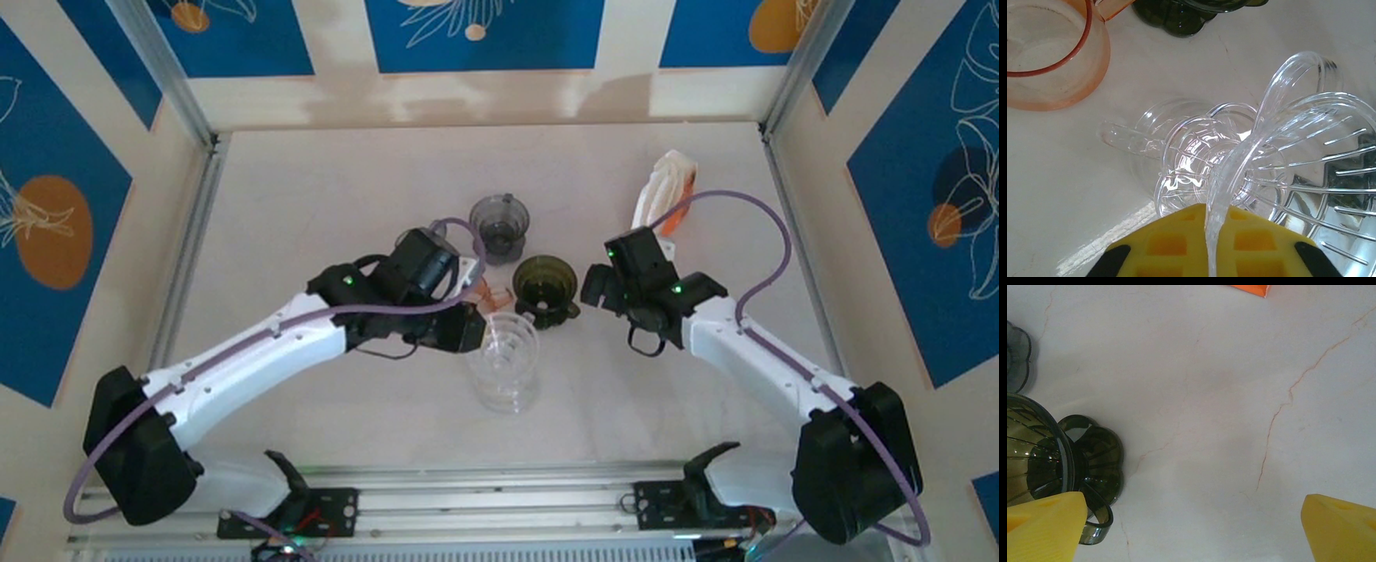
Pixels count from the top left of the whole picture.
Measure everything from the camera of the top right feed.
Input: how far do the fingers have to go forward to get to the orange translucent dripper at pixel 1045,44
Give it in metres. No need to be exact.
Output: About 0.14 metres.
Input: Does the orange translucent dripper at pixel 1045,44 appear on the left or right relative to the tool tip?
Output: Left.
